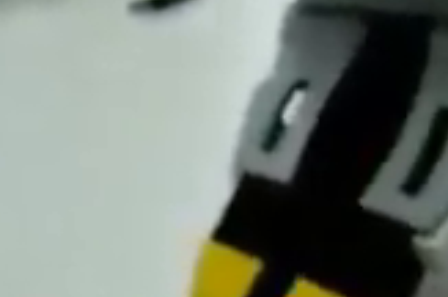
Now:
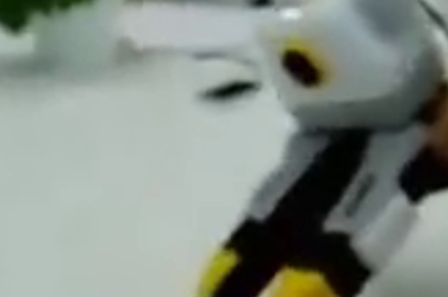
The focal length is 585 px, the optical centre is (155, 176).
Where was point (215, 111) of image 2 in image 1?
[154, 23]
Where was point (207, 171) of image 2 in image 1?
[151, 93]
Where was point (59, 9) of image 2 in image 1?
out of view
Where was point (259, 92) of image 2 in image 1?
out of view
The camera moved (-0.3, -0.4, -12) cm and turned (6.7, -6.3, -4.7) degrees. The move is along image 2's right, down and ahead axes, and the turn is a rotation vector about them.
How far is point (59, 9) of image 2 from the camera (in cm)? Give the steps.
Same point in image 1: out of view, so can't triangulate
Depth: about 84.0 cm
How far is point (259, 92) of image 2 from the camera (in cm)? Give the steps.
Same point in image 1: out of view, so can't triangulate
Depth: about 78.4 cm
